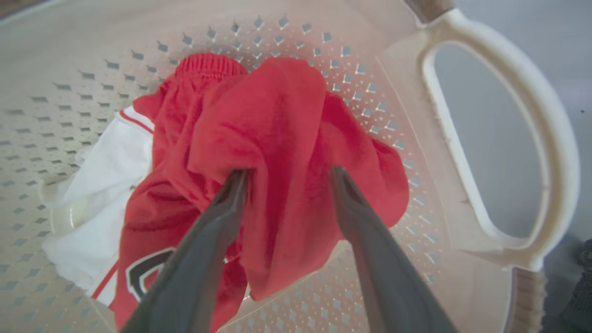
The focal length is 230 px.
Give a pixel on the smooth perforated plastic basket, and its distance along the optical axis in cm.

[296, 33], 14.0 cm

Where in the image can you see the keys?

I can't find the keys in this picture.

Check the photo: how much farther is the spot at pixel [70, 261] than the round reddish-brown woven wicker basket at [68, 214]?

The camera can't see the round reddish-brown woven wicker basket from here.

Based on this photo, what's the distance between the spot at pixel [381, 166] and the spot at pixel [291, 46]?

10.1 cm

